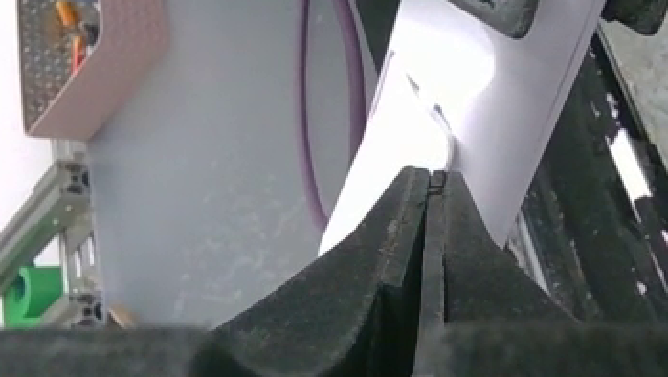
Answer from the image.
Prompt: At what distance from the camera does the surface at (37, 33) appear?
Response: Roughly 81 centimetres from the viewpoint.

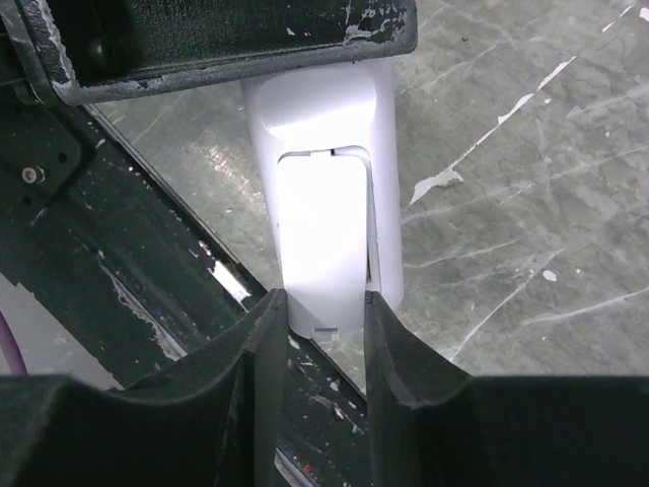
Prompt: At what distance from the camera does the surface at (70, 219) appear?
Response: Roughly 29 centimetres from the viewpoint.

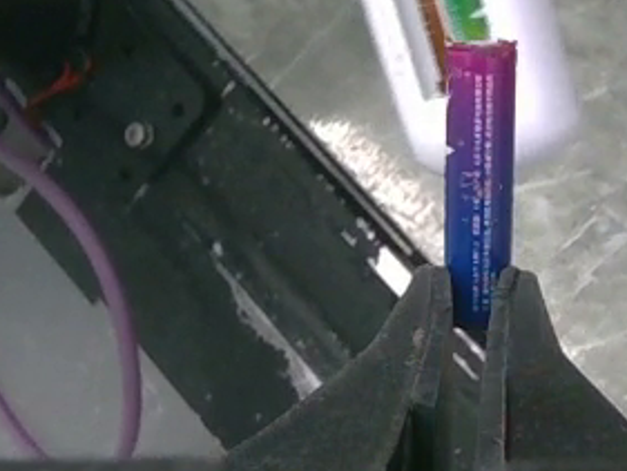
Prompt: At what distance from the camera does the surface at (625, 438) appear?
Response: Roughly 8 centimetres from the viewpoint.

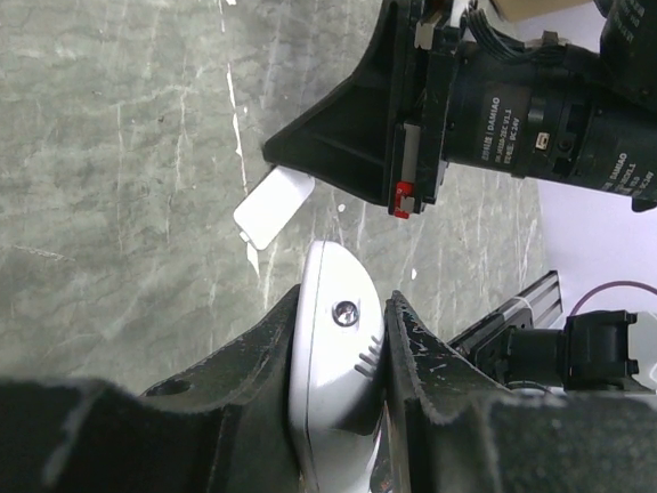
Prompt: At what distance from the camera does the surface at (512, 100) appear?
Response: Roughly 20 centimetres from the viewpoint.

